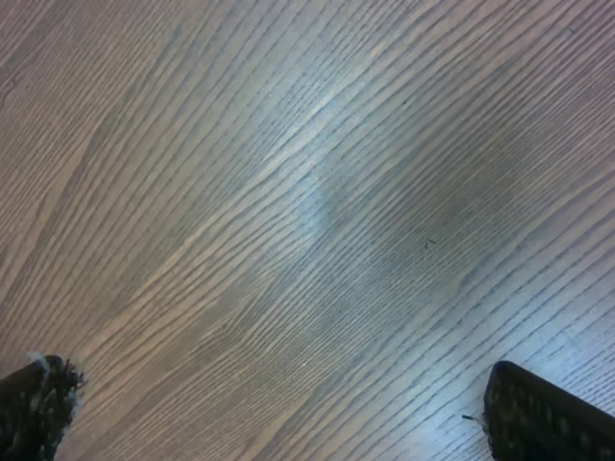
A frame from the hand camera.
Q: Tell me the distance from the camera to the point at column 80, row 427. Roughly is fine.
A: approximately 0.40 metres
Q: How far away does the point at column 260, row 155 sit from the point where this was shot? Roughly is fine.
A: approximately 0.32 metres
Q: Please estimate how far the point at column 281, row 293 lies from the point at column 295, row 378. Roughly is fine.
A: approximately 0.07 metres
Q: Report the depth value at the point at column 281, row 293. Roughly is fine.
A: approximately 0.34 metres
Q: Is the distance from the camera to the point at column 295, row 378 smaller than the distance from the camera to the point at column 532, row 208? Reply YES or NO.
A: NO
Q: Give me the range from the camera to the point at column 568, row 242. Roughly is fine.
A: approximately 0.30 metres
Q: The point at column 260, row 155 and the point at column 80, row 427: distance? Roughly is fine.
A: approximately 0.32 metres
